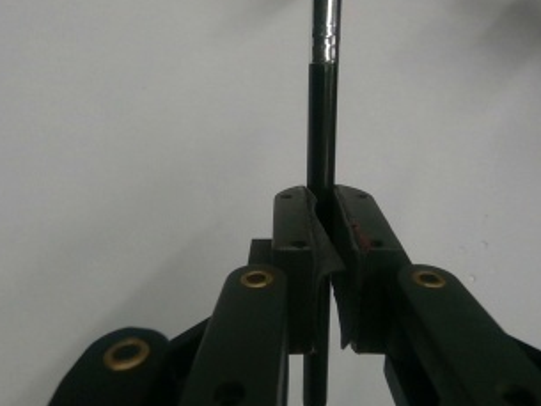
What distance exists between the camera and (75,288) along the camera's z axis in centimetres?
16.2

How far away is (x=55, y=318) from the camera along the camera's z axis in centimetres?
15.6

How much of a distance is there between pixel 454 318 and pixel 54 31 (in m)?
0.246

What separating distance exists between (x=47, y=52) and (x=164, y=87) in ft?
0.214

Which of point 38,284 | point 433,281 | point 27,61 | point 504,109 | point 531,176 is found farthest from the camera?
point 504,109

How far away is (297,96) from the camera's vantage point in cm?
22.7

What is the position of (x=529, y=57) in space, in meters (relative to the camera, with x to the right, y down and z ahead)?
(0.199, -0.112, 0.286)

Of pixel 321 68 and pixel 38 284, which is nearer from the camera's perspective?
pixel 321 68

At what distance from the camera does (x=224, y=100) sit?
21.7 centimetres

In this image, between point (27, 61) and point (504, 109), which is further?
point (504, 109)

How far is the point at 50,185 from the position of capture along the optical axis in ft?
0.587

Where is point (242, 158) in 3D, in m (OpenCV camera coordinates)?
(-0.015, -0.023, 0.203)

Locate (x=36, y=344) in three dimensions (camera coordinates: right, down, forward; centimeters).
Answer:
(-9.0, 5.5, 15.1)

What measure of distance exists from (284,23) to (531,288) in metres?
0.215

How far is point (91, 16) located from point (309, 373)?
23.1 centimetres

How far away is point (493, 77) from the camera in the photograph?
0.879 feet

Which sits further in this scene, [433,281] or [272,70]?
[272,70]

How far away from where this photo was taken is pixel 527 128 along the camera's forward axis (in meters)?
0.252

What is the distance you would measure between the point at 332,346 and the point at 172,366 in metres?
0.122

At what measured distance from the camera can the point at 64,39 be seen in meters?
0.216

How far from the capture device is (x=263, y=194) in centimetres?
19.5

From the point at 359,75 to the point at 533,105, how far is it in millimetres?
130

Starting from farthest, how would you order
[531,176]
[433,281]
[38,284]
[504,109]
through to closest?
[504,109], [531,176], [38,284], [433,281]
